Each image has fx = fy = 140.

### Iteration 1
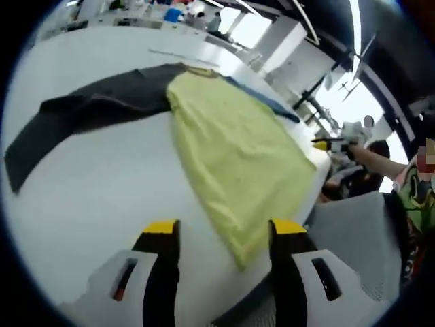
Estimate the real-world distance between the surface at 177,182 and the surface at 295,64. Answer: 5057 millimeters.

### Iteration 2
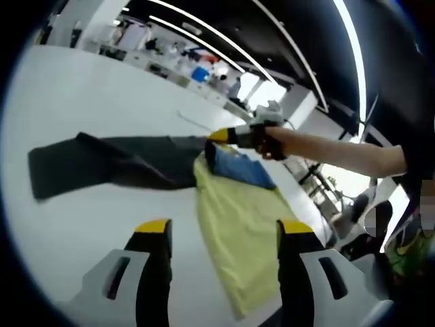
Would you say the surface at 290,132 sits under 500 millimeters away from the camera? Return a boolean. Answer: True
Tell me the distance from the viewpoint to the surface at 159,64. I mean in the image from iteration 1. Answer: 276 millimeters.
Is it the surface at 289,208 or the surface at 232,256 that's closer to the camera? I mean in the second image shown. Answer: The surface at 232,256.
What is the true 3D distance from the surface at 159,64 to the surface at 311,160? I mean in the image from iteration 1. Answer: 519 millimeters.
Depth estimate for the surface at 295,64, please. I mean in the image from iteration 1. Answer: 3405 millimeters.
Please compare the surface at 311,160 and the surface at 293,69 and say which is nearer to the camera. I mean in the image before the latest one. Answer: The surface at 311,160.
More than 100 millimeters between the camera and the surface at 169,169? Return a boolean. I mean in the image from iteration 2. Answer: True
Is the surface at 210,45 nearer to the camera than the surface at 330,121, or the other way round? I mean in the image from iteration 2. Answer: The surface at 330,121.
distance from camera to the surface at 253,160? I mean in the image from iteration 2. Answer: 541 millimeters.
